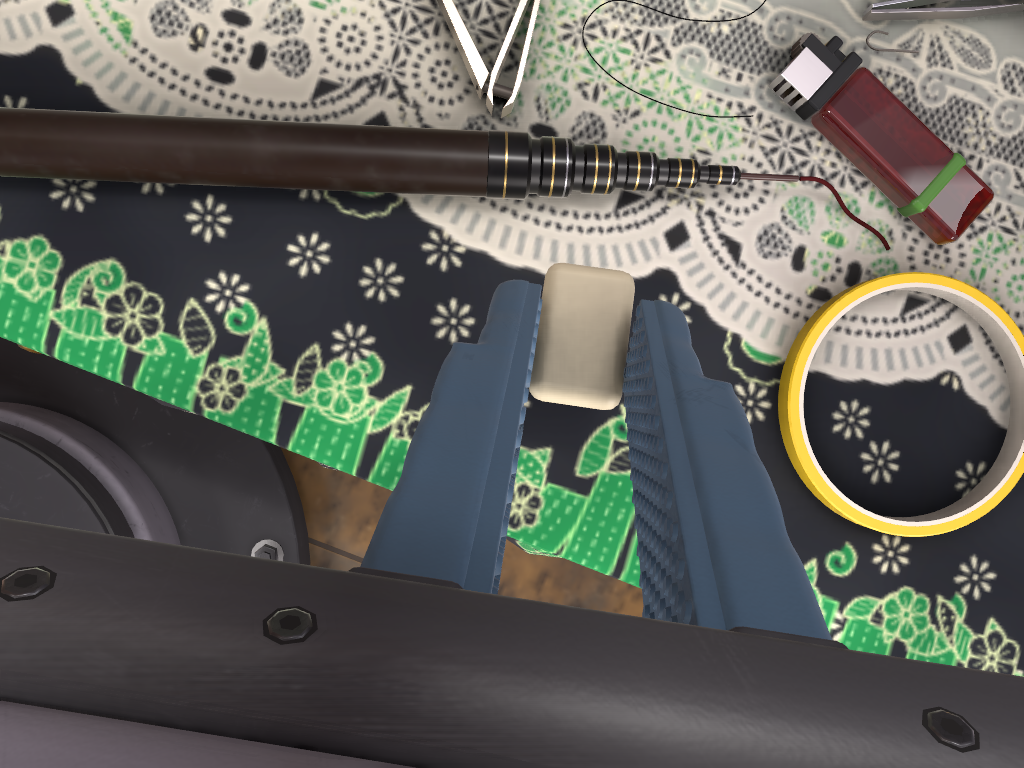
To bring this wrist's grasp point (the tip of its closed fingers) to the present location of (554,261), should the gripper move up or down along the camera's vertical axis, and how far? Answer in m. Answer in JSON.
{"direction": "up", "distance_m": 0.028}

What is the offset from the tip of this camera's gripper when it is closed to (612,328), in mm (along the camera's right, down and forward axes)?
(8, -2, 1)

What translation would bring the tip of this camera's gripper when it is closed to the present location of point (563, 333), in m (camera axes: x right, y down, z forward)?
(-0.005, 0.000, 0.001)

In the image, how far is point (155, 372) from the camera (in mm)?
257

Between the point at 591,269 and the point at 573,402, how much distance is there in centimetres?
3.6

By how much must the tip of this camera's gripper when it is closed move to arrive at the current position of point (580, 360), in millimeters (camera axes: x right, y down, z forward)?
(-1, 7, -1)

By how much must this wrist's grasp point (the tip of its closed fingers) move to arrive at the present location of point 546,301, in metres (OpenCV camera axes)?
(-0.009, -0.009, 0.004)

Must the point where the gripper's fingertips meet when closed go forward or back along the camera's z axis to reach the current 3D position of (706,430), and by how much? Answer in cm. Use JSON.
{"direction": "back", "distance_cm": 6.8}

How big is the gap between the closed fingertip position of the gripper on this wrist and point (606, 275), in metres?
0.018

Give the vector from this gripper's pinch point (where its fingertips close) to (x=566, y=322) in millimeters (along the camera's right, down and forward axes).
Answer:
(-4, -3, 1)

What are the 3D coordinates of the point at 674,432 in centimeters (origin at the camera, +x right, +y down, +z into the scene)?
(2.8, 0.8, 13.9)

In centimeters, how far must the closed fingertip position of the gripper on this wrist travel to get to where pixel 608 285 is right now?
1.5

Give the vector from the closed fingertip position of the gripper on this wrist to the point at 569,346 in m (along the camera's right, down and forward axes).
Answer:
(-0.004, 0.003, 0.000)

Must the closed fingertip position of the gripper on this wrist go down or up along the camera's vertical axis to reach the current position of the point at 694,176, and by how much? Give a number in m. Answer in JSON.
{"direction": "up", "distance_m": 0.053}

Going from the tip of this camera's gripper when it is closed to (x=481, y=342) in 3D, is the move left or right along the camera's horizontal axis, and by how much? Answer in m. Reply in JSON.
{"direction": "left", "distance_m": 0.024}

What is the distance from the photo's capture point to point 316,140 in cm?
24.1

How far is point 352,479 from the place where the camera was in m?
0.706

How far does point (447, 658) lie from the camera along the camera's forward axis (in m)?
0.071

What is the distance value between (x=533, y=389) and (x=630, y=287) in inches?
1.47

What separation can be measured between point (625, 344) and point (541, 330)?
0.86 inches
